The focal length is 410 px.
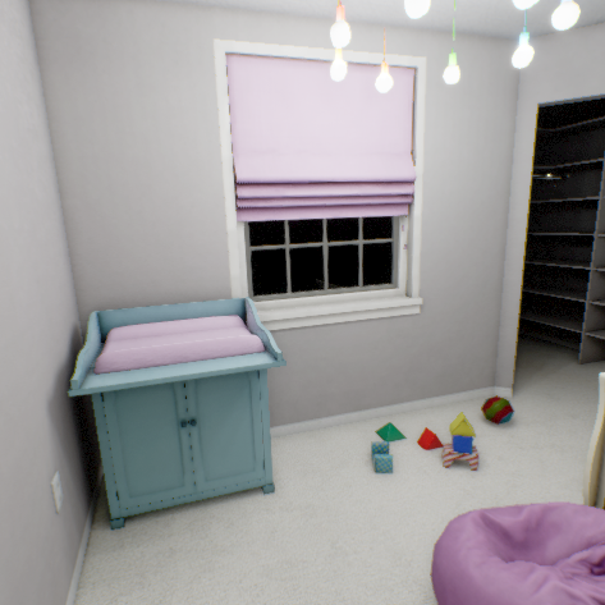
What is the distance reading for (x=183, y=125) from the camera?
2209 mm

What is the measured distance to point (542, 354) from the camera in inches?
165

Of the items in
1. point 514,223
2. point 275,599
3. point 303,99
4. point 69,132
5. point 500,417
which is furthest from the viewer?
point 514,223

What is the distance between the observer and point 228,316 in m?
2.26

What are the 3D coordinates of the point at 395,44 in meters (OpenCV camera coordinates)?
(0.55, -1.54, 2.52)

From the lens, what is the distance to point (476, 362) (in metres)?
3.16

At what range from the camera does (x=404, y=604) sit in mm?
1499

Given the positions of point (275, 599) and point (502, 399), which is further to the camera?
point (502, 399)

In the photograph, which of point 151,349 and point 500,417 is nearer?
point 151,349

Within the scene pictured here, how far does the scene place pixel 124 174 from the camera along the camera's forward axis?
7.07 ft

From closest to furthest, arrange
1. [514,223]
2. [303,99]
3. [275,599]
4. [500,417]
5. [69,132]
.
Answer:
[275,599] → [69,132] → [303,99] → [500,417] → [514,223]

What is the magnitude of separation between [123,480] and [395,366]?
6.15 ft

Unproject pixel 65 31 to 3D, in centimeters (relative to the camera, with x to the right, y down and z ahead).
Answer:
(-113, -129, 197)

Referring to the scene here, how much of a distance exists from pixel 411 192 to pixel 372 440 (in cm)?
163

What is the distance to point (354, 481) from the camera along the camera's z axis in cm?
223

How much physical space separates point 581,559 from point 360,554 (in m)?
0.81

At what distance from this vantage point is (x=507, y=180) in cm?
295

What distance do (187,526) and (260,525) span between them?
352mm

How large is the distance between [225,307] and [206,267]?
0.90ft

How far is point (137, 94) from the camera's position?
2.11 meters

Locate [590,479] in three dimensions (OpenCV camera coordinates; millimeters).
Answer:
(1147, 707, 1646)

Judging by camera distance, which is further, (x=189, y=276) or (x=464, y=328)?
(x=464, y=328)

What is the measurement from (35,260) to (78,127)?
88cm
